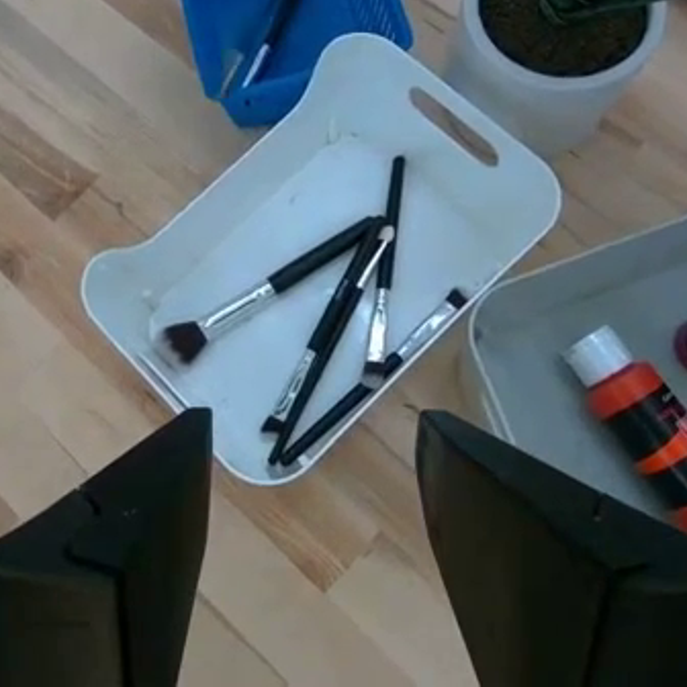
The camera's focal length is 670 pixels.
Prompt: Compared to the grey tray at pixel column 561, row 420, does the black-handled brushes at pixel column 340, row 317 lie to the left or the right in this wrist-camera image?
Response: Left.

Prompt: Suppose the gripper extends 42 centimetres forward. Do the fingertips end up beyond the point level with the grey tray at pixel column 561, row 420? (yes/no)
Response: Yes.

